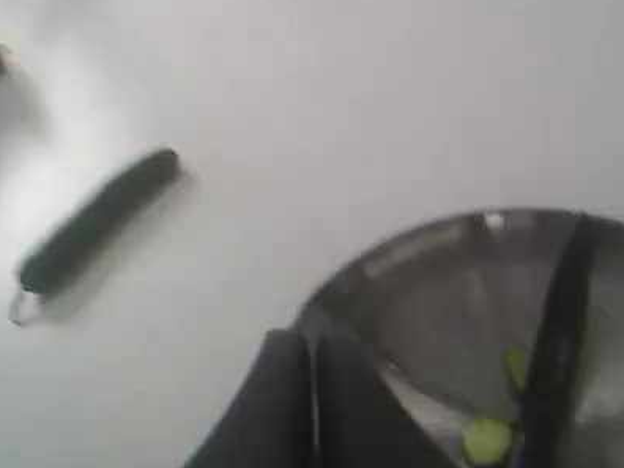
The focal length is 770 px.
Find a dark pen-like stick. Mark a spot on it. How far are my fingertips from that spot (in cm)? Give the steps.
Where the fingertips would meet: pixel (293, 391), depth: about 12.0 cm
Dark pen-like stick: pixel (98, 234), depth: about 54.5 cm
Ahead = object depth - fingertip depth = 54.5 - 12.0 = 42.5 cm
Right of the fingertips: about -13.8 cm
Down from the fingertips: about 0.2 cm
Total distance = sqrt(ahead^2 + right^2 + down^2) = sqrt(42.5^2 + (-13.8)^2 + 0.2^2) = 44.7 cm
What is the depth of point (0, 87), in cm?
74.7
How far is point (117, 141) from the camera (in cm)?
63.0
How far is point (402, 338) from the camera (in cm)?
41.8
